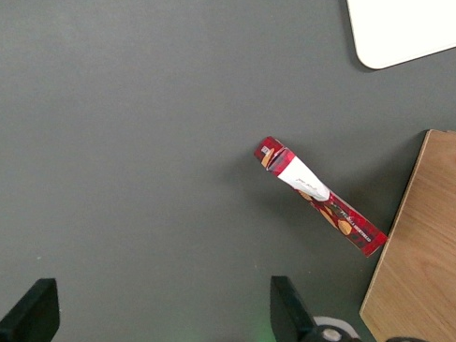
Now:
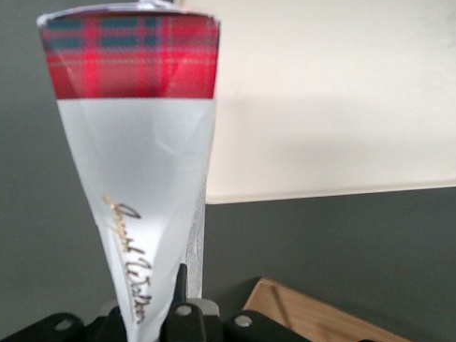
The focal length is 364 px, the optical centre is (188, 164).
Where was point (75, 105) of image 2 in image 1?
moved
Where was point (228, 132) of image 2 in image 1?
[388, 3]
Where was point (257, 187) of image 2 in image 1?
[419, 46]
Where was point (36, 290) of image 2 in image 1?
[243, 178]
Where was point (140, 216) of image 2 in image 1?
moved
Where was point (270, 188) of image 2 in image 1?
[430, 45]
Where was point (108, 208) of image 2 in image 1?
moved
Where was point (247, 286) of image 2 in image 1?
[420, 138]
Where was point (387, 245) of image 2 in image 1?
out of view
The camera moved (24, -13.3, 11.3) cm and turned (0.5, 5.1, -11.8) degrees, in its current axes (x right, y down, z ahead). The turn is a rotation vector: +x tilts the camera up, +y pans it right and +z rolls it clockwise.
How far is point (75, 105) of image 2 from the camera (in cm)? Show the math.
Same point in image 1: it moved, so can't triangulate
Depth by eye: about 8.4 cm
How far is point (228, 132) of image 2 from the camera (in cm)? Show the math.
Same point in image 1: (388, 3)
Lens distortion: small
Without the rotation = (388, 3) rotated by (-0.5, -5.1, 11.8) degrees = (374, 53)
Parallax in x = 374 - 228 = 146 px
Pixels from centre = 374 - 188 = 186 px
Depth = (focal length * move right - pixels from centre * move ahead) / parallax = (364 * 24 - 186 * 11.3) / 146 = (8736 - 2101.8) / 146 = 6634.2 / 146 = 45.4 cm
